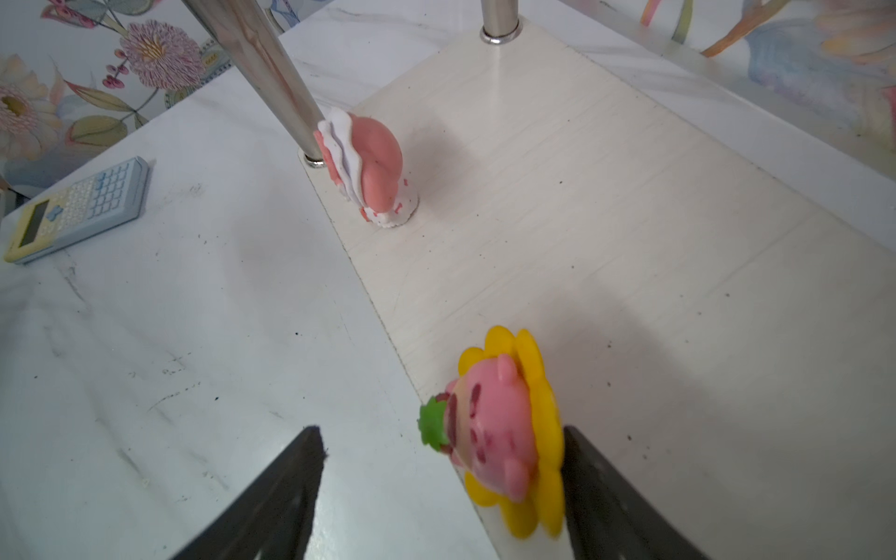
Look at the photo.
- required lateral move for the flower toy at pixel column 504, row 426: right
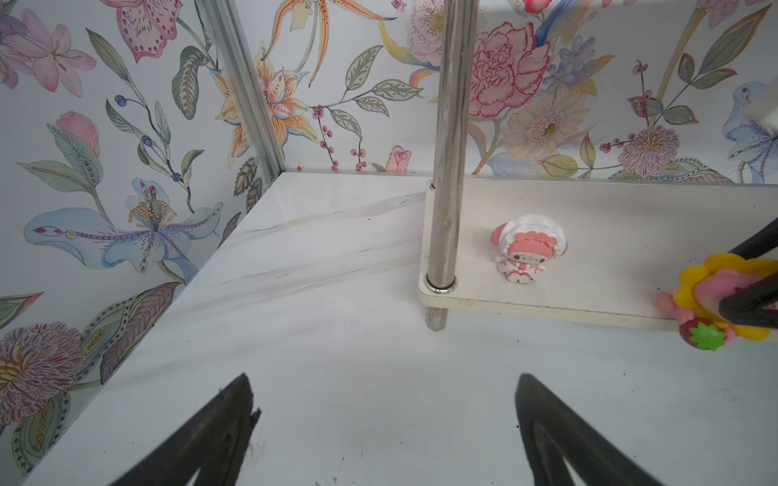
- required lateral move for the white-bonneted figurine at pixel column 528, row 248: right
